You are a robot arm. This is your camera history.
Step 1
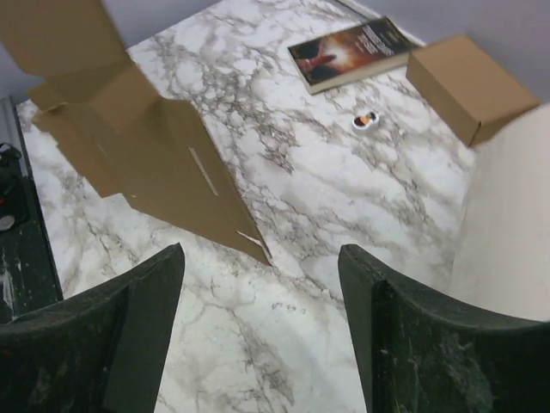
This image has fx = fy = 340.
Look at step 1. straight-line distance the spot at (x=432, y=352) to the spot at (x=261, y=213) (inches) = 17
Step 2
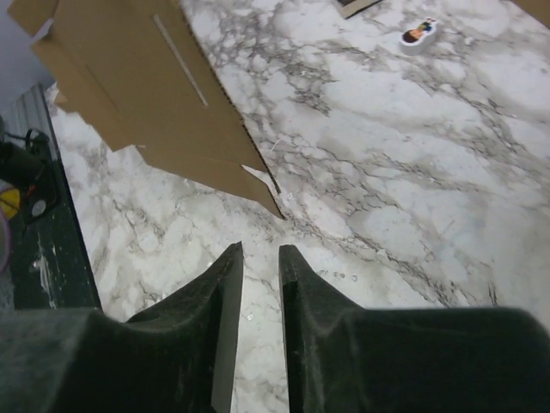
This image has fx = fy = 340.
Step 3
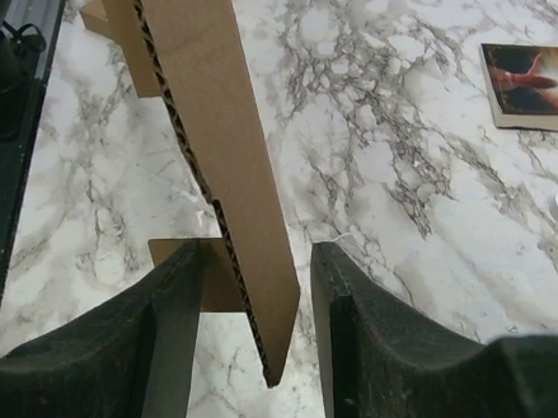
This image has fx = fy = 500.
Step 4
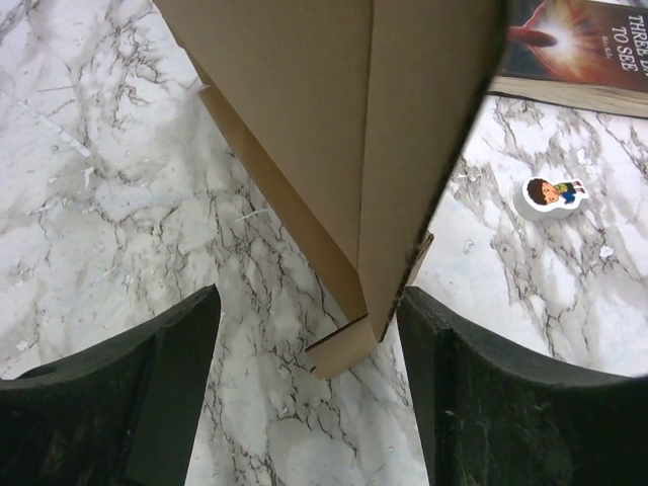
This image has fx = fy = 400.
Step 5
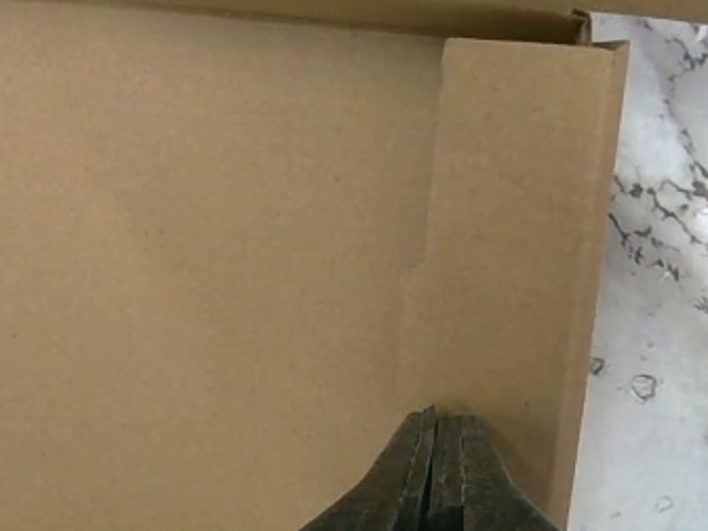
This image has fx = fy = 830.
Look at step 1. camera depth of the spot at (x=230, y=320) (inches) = 17
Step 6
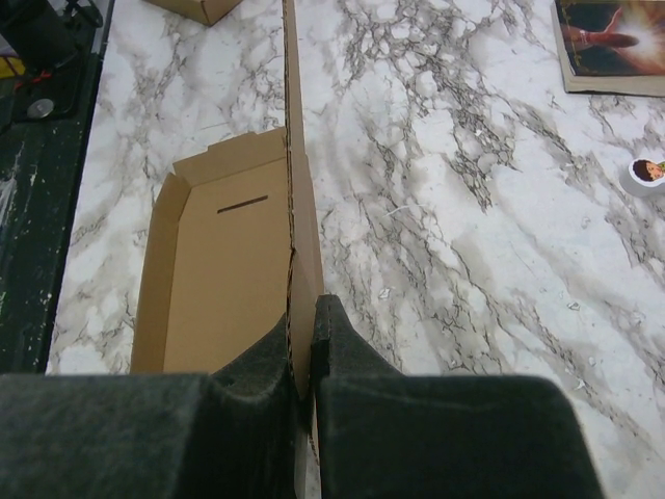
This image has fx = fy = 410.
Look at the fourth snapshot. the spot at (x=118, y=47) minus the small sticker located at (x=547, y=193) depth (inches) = 3
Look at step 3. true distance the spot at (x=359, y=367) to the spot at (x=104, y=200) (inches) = 18
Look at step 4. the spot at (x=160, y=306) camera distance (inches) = 10
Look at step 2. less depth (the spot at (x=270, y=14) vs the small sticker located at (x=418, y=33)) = small sticker located at (x=418, y=33)
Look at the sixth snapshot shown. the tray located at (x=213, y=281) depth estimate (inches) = 13
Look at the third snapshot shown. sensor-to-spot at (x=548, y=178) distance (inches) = 19
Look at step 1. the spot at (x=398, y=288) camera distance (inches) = 4
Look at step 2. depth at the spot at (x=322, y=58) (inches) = 19
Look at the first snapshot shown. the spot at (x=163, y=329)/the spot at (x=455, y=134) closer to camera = spot at (x=163, y=329)
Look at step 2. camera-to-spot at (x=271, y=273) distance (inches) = 14
